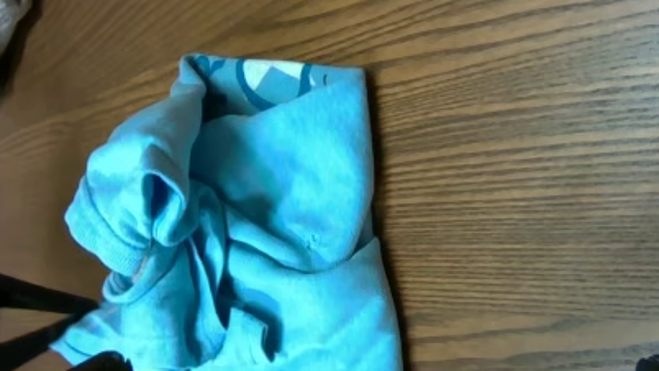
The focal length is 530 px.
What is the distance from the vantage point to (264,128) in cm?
27.8

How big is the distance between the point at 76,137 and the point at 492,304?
377 millimetres

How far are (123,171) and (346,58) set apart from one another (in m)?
0.121

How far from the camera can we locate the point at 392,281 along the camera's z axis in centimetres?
26.9

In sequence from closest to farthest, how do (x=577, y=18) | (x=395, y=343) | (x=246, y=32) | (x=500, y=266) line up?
(x=577, y=18), (x=500, y=266), (x=395, y=343), (x=246, y=32)

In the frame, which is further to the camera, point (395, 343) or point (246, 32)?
point (246, 32)

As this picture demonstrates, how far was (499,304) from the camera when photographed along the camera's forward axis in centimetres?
23.1

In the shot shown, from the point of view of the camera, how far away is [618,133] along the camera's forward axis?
0.189 m

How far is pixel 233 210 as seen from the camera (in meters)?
0.290

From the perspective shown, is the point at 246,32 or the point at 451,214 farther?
the point at 246,32

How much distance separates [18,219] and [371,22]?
469 mm

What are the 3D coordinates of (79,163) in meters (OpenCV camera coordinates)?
(-0.208, -0.019, 0.467)

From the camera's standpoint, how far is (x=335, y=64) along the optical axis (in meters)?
0.273

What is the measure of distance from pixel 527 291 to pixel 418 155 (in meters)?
0.078

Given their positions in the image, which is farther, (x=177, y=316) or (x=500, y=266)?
(x=177, y=316)

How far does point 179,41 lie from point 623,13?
0.879ft

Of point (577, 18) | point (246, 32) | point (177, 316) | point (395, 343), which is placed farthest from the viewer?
point (246, 32)

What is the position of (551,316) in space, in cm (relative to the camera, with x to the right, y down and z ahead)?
(9.4, 5.5, 21.6)

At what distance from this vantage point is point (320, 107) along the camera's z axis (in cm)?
25.7

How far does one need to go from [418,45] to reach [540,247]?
0.104 meters

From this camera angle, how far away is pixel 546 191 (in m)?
0.210

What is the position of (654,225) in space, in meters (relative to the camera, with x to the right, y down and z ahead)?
(0.121, 0.015, 0.185)

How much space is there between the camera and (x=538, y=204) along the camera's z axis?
0.701 ft
